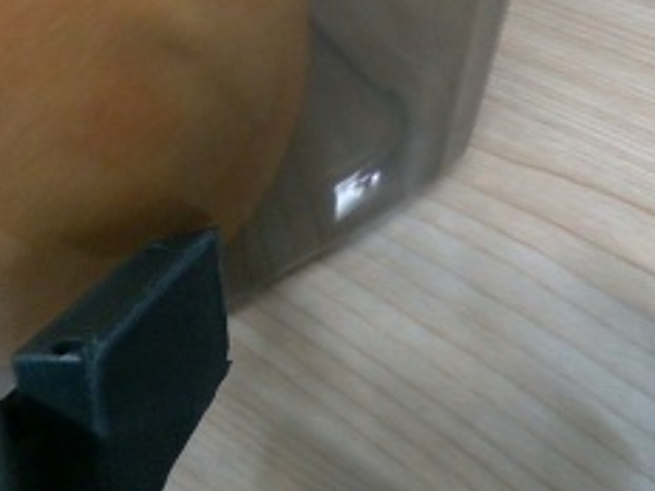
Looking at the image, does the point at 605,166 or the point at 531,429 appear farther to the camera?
the point at 605,166

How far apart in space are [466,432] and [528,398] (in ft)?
0.046

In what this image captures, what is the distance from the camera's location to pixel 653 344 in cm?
11.9

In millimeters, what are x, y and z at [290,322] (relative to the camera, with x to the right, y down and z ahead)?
(-7, 16, 131)

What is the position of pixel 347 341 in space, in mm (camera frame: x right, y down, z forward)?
(4, 20, 127)

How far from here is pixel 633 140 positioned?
0.146 meters

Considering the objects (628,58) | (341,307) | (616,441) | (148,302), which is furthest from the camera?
(628,58)

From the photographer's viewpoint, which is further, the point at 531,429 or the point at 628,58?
the point at 628,58

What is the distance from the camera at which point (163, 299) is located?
0.075 m

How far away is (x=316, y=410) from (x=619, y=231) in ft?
0.255

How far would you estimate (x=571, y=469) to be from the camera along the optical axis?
0.357 ft

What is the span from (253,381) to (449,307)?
0.043 metres

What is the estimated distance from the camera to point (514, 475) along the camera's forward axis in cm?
11.0

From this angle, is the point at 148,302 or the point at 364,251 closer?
the point at 148,302

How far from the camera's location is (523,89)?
159mm

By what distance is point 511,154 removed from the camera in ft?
0.487

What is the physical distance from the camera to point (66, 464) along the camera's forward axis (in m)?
0.064

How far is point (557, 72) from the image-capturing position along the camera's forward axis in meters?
0.161

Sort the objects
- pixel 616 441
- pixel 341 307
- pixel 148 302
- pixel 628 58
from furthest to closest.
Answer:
pixel 628 58
pixel 341 307
pixel 616 441
pixel 148 302

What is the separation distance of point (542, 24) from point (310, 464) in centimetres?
13.6

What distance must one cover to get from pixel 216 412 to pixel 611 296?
0.276 feet

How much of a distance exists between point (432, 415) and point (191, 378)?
0.053 m

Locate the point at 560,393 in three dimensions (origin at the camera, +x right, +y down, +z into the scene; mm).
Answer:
(46, 29, 116)
